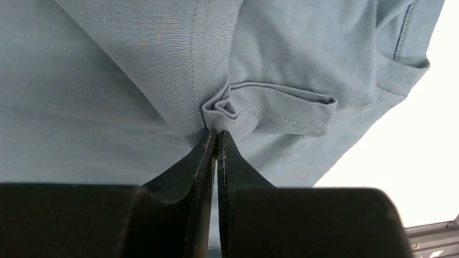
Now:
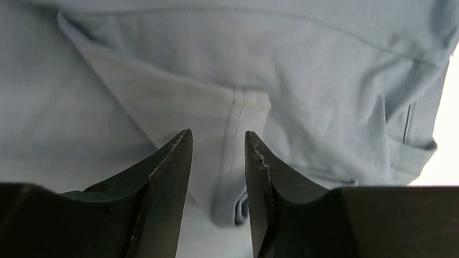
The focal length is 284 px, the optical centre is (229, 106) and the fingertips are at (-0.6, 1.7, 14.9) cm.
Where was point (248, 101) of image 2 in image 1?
out of view
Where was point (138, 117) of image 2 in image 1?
[72, 10]
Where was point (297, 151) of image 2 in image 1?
[270, 63]
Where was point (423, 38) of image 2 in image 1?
out of view
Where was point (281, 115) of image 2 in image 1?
[250, 16]
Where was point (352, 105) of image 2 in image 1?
[337, 5]
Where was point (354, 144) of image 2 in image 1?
[336, 52]
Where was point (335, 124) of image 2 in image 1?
[315, 26]
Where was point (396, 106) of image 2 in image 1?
[390, 9]
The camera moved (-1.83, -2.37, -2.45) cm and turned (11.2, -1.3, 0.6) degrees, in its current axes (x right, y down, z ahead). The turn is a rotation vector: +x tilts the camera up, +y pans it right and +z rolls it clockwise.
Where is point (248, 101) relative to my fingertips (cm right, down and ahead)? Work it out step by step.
Match in image 1: out of view, so can't triangulate
Estimated depth: about 17.0 cm
Right of the camera = (x - centre x) * depth / focal length = (248 - 229) * 17.0 / 284 = 1.1 cm
Down from the camera = (y - centre y) * depth / focal length = (101 - 106) * 17.0 / 284 = -0.3 cm
From the fingertips = (right, down, depth) - fingertips = (1.1, -0.3, 17.0) - (-0.6, 1.7, 14.9) = (1.7, -2.0, 2.1) cm
Would closing now pinch that exact spot? no
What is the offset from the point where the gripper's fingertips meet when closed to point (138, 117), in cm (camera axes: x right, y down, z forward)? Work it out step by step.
Match in image 1: (72, 10)
Lens distortion: small
Without the rotation = (72, 10) rotated by (-11.2, 1.3, -0.6) degrees = (86, 71)
Disparity in x = 86 - 138 = -52 px
Pixels from centre = 86 - 229 = -143 px
Depth = (focal length * move right - pixels from centre * move ahead) / disparity = (284 * (-1.83) - (-143) * (-2.45)) / (-52) = (-519.72 - 350.35) / (-52) = -870.07 / (-52) = 16.7 cm
Right of the camera = (x - centre x) * depth / focal length = (138 - 229) * 16.7 / 284 = -5.4 cm
Down from the camera = (y - centre y) * depth / focal length = (117 - 106) * 16.7 / 284 = 0.6 cm
From the fingertips = (right, down, depth) - fingertips = (-5.4, 0.6, 16.7) - (-0.6, 1.7, 14.9) = (-4.8, -1.1, 1.8) cm
Would closing now pinch that exact spot? no
